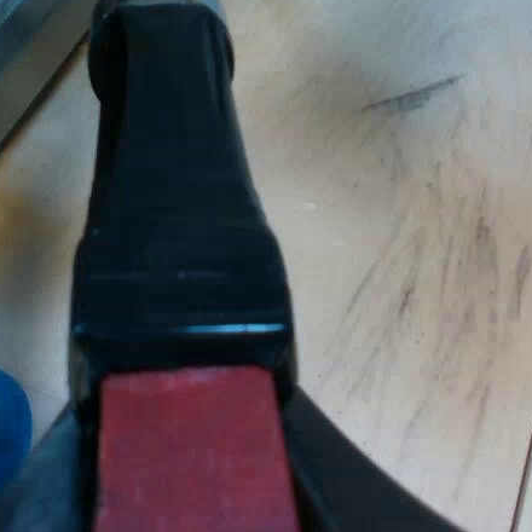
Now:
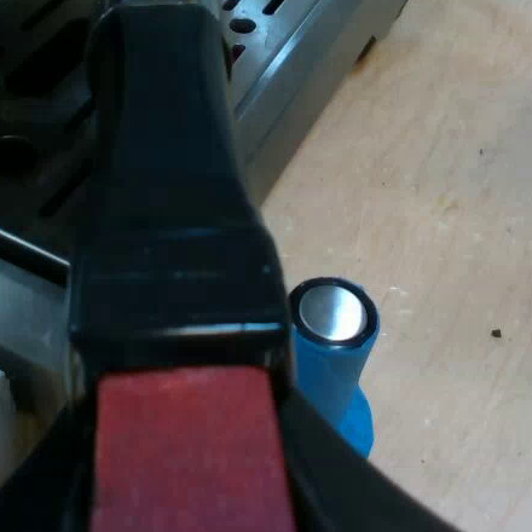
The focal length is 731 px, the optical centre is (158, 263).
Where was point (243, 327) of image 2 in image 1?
moved
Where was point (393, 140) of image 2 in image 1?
hidden
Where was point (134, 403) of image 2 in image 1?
moved
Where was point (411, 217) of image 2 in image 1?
hidden
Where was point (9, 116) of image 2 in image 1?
out of view
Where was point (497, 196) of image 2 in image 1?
hidden
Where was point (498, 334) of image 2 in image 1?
hidden
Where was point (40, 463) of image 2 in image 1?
on the gripper
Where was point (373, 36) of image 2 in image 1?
hidden
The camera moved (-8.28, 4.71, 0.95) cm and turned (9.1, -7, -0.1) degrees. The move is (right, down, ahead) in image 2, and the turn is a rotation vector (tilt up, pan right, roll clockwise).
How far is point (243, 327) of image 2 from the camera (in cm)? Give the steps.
Match in image 1: it moved, so can't triangulate
Depth ≈ 8.0 cm
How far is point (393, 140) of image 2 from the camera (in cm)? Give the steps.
Match in image 1: hidden, so can't triangulate
Depth ≈ 34.0 cm
